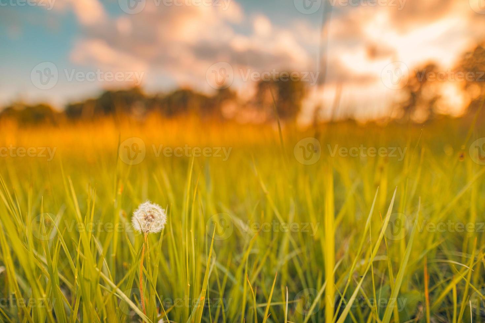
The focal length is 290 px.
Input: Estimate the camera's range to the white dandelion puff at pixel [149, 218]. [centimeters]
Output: It's roughly 33.6 cm from the lens.
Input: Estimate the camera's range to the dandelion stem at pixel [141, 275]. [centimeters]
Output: It's roughly 32.9 cm from the lens.
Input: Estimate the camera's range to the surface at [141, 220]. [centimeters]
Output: It's roughly 33.0 cm from the lens.
